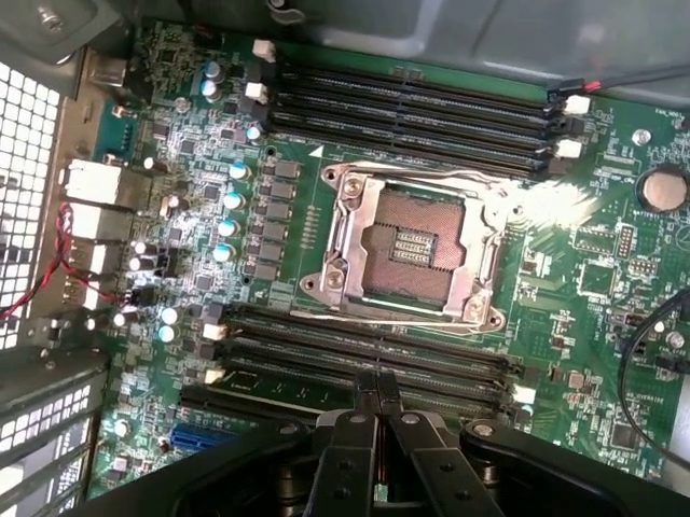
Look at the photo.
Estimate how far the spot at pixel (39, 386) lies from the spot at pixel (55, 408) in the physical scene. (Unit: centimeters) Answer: around 1.4 cm
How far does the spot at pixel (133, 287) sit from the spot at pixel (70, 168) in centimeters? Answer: around 6.4 cm
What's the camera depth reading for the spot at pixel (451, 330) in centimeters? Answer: around 20.8 cm
